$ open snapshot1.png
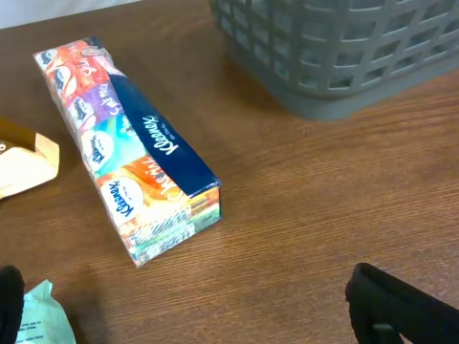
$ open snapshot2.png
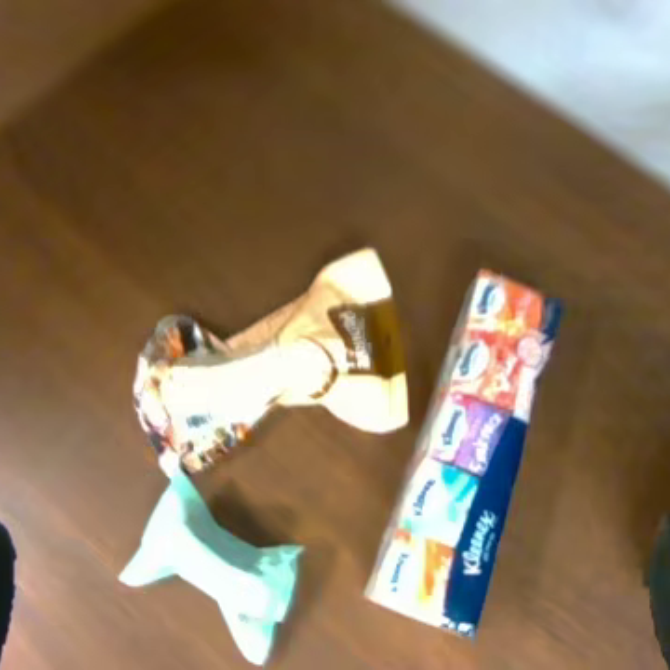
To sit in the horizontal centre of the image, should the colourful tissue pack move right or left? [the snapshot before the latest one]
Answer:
right
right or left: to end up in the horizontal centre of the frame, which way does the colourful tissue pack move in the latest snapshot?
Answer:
left
